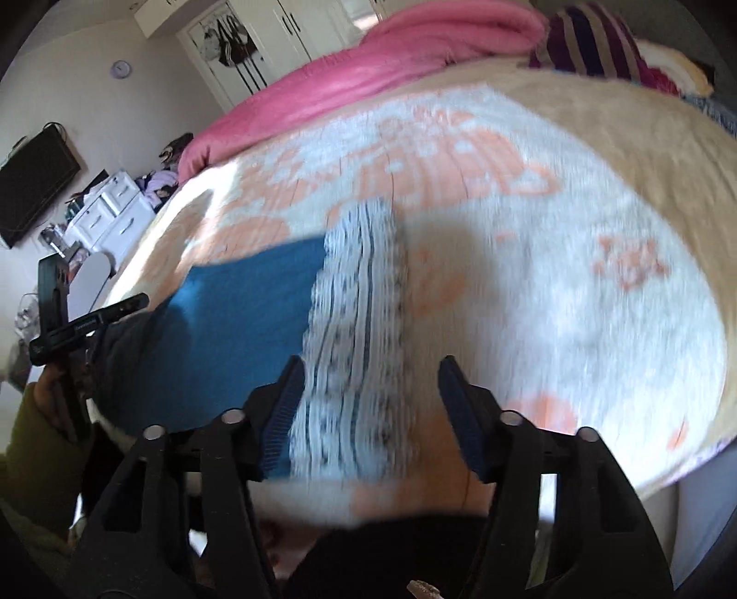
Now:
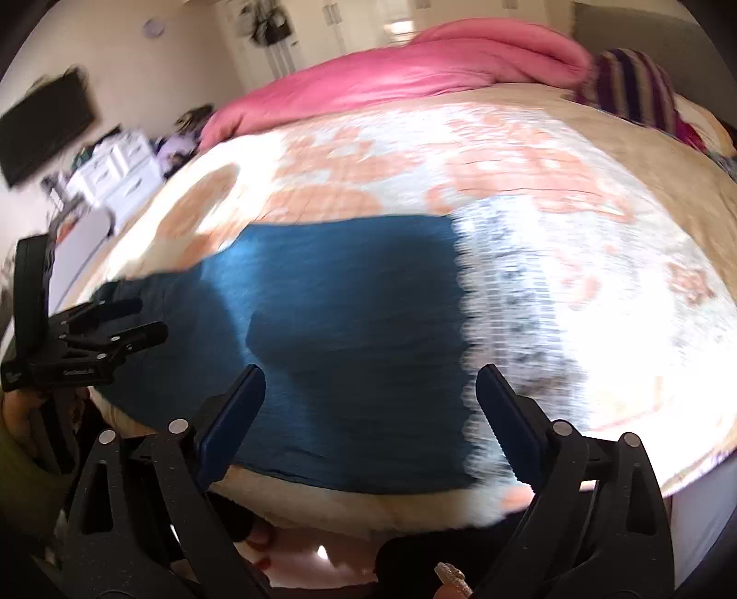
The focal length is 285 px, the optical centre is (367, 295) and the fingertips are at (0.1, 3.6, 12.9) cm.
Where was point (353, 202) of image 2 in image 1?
[271, 231]
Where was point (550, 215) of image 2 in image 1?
[437, 212]
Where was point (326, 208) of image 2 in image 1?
[251, 241]
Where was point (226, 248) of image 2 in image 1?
[178, 290]
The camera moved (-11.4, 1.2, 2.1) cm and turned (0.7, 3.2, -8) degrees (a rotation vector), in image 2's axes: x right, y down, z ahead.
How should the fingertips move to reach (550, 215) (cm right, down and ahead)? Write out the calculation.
In image 1: (437, 212)
Lens distortion: too large to triangulate
Depth by eye ≈ 22.0 cm
Right of the camera ≈ 17.1 cm
Down from the camera ≈ -7.4 cm
From the fingertips = (right, down, depth) − fingertips = (17.1, -7.4, 22.0) − (0.1, 3.6, 12.9) = (17.0, -11.0, 9.1) cm
Between the fingers? no
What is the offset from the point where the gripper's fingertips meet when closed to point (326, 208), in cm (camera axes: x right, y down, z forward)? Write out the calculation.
In image 1: (251, 241)
Lens distortion: too large to triangulate
Depth by eye ≈ 32.4 cm
Right of the camera ≈ -4.9 cm
Down from the camera ≈ -10.3 cm
From the fingertips = (right, down, depth) − fingertips = (-4.9, -10.3, 32.4) − (0.1, 3.6, 12.9) = (-5.0, -13.9, 19.5) cm
Between the fingers? no
